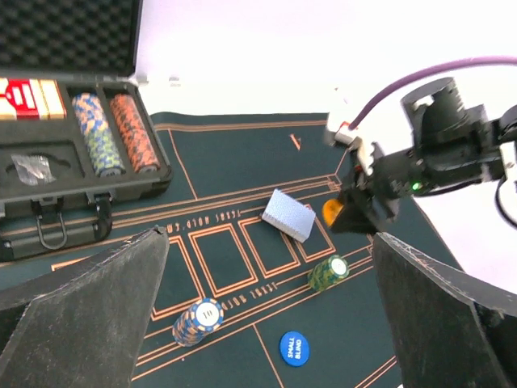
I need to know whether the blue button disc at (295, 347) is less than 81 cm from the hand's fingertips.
Yes.
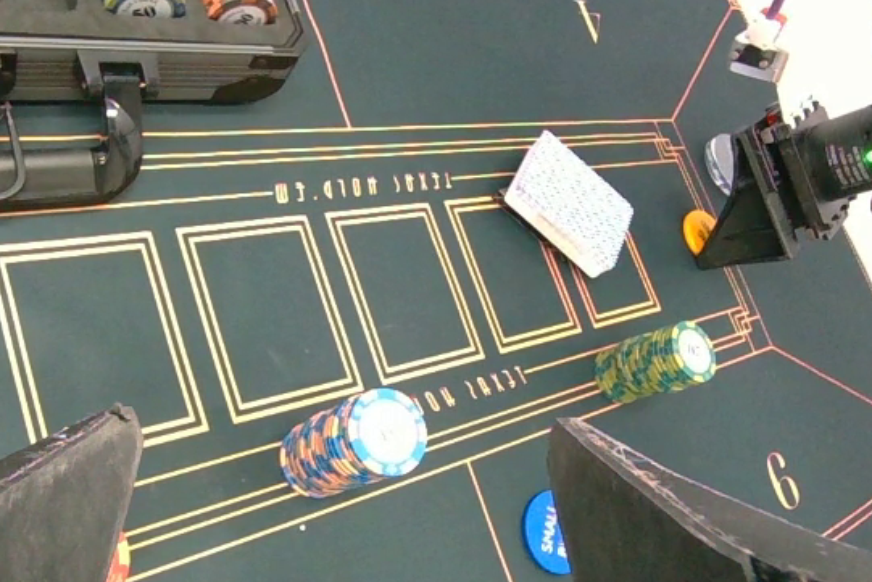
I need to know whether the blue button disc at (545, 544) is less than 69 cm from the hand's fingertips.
Yes.
